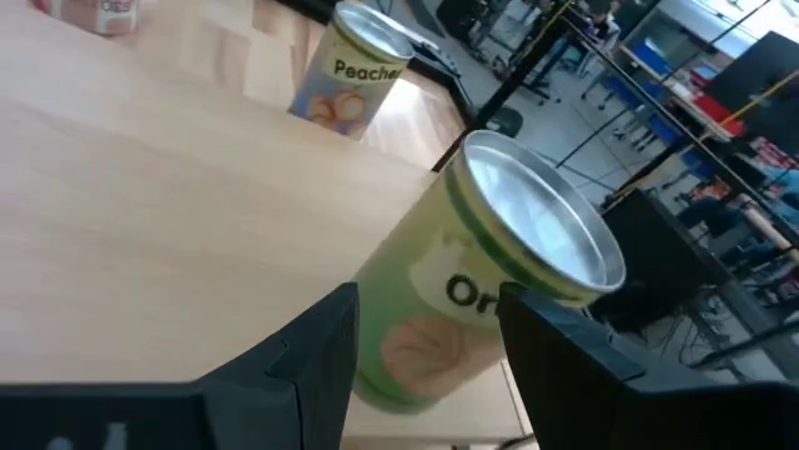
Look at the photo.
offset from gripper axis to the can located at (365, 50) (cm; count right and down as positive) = -3.4, -7.3
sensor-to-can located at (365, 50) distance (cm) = 28.6
